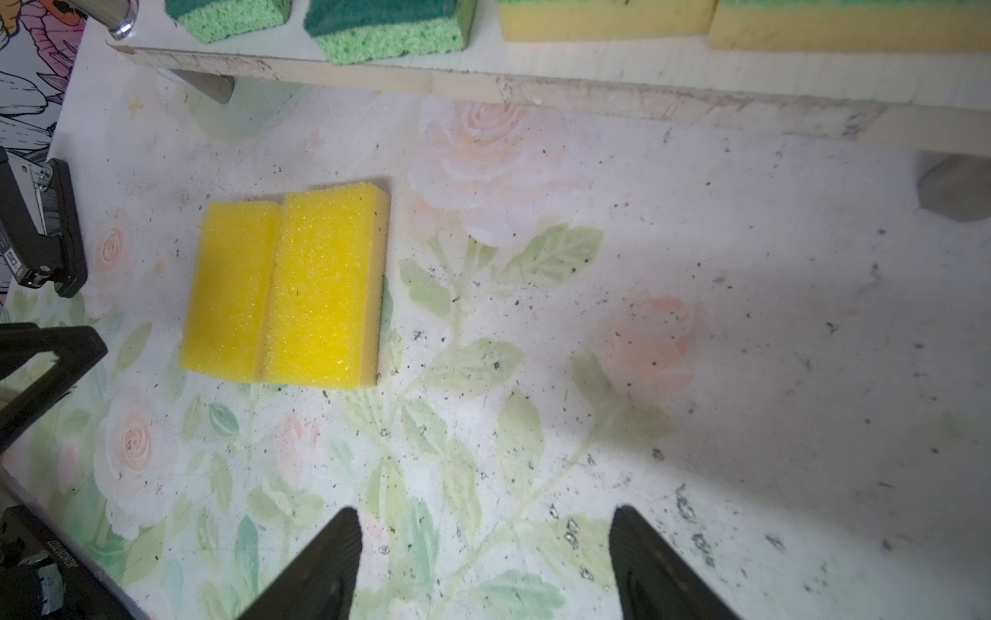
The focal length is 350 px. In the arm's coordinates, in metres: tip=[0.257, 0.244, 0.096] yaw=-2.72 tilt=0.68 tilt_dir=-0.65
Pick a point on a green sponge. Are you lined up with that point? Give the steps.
Green sponge: at (359, 31)
Where the gripper would land if lowered straight down: (544, 454)
Error right in the image ≈ -0.054 m
Error up in the image ≈ 0.166 m
Image right, in the arm's axes = (cos(yaw), sin(yaw)) = (cos(-2.72), sin(-2.72)) = (-0.912, -0.409)
Image up, in the arm's axes = (-sin(yaw), cos(yaw)) = (0.409, -0.912)
Move = error right × image right + error up × image up = -0.054 × (-0.912, -0.409) + 0.166 × (0.409, -0.912) = (0.117, -0.129) m
New position = tip + move = (0.257, 0.244) + (0.117, -0.129) = (0.374, 0.115) m
Length of the move = √(0.117² + (-0.129)²) = 0.174 m
Lined up (within 0.02 m)? 0.174 ≥ 0.02, so no
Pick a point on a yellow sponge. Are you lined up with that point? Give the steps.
Yellow sponge: at (228, 300)
Where the gripper would land if lowered straight down: (544, 454)
Error right in the image ≈ -0.210 m
Error up in the image ≈ 0.087 m
Image right, in the arm's axes = (cos(yaw), sin(yaw)) = (cos(-2.72), sin(-2.72)) = (-0.912, -0.409)
Image up, in the arm's axes = (-sin(yaw), cos(yaw)) = (0.409, -0.912)
Move = error right × image right + error up × image up = -0.210 × (-0.912, -0.409) + 0.087 × (0.409, -0.912) = (0.227, 0.007) m
New position = tip + move = (0.257, 0.244) + (0.227, 0.007) = (0.484, 0.251) m
Length of the move = √(0.227² + 0.007²) = 0.227 m
Lined up (within 0.02 m)? 0.227 ≥ 0.02, so no
